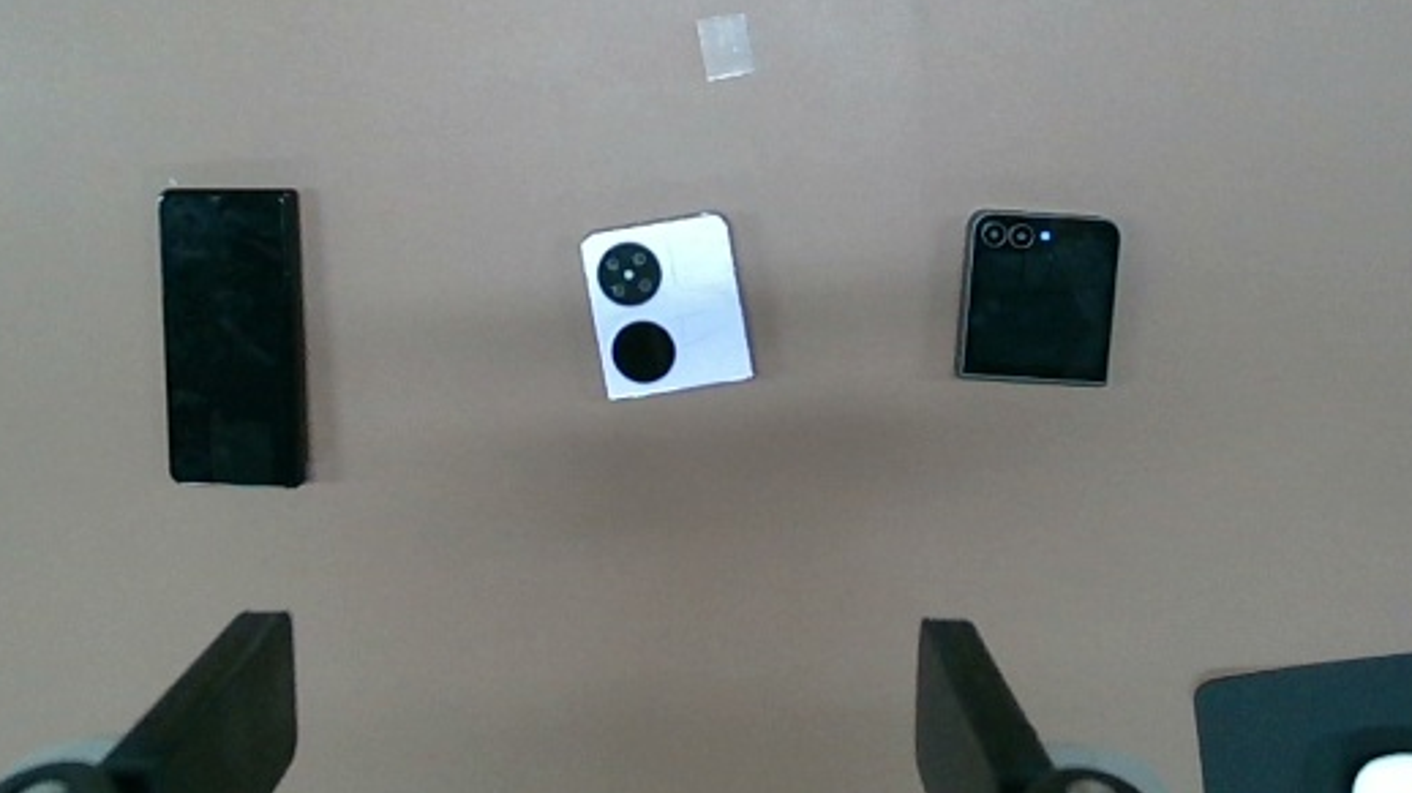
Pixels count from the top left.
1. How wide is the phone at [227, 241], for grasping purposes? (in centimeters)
7.6 centimeters
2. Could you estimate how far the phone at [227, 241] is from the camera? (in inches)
21.5 inches
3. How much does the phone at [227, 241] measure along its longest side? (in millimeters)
157 millimeters
